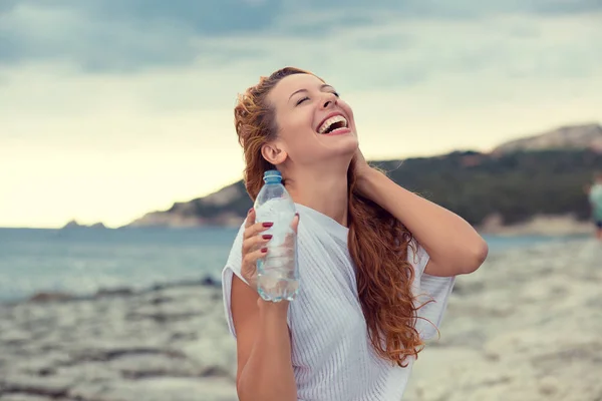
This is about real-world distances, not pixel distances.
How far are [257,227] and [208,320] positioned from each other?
10753 millimetres

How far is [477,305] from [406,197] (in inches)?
369

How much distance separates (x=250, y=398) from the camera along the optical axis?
2707mm

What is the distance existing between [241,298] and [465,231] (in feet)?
2.58

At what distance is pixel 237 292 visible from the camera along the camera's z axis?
2811 mm

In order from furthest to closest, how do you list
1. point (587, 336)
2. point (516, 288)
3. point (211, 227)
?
point (211, 227), point (516, 288), point (587, 336)

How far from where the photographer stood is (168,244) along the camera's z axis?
56875mm

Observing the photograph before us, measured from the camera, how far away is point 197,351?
10242mm

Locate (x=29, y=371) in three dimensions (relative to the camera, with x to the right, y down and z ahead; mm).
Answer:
(-2882, 1817, 9875)

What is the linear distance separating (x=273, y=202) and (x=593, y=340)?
251 inches

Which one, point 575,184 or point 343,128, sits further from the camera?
point 575,184

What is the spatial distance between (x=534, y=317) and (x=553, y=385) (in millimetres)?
3621

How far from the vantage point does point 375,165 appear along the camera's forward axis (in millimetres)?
3295

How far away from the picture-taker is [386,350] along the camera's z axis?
3.03 metres

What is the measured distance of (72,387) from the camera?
8.73 metres

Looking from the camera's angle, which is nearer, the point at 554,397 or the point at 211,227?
the point at 554,397

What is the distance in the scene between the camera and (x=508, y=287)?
1353cm

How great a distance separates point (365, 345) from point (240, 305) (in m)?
0.44

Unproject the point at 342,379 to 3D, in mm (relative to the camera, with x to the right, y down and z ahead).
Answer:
(131, 564, 2928)

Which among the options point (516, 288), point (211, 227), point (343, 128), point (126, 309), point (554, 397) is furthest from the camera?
point (211, 227)

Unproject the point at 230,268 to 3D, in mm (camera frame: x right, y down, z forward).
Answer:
(-212, 203, 2791)

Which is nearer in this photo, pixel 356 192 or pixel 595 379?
pixel 356 192

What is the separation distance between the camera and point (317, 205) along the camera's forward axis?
300 centimetres
